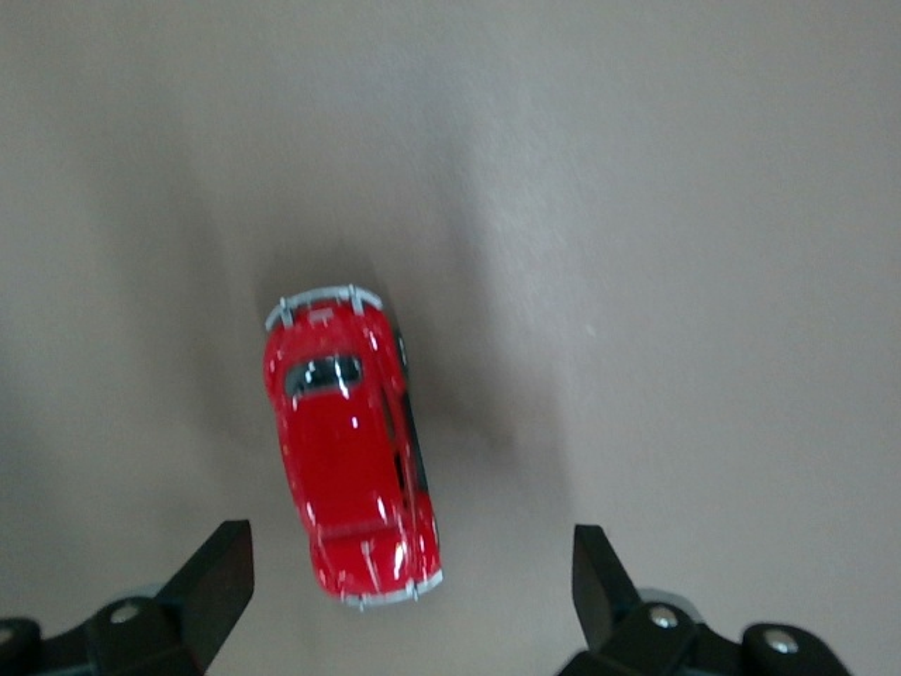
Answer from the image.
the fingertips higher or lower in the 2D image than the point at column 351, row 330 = lower
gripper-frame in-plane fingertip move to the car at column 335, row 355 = 25 mm to the left, 54 mm up
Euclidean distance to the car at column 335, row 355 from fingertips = 61 mm
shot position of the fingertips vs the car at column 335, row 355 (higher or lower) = lower
